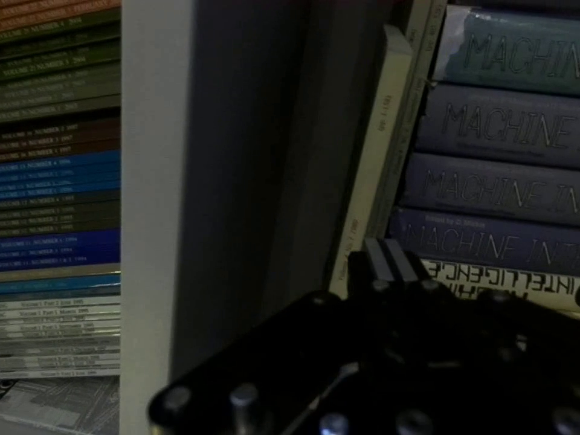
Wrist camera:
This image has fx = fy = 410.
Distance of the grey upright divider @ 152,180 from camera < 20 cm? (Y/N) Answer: Y.
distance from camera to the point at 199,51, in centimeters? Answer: 13.9 cm or so.
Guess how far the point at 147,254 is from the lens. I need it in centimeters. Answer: Roughly 16.6 cm.
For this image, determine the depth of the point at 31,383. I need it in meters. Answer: I'd say 0.393 m.
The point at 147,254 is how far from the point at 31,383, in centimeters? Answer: It comes to 32.4 cm.
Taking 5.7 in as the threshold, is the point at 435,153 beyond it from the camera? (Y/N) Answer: Y.
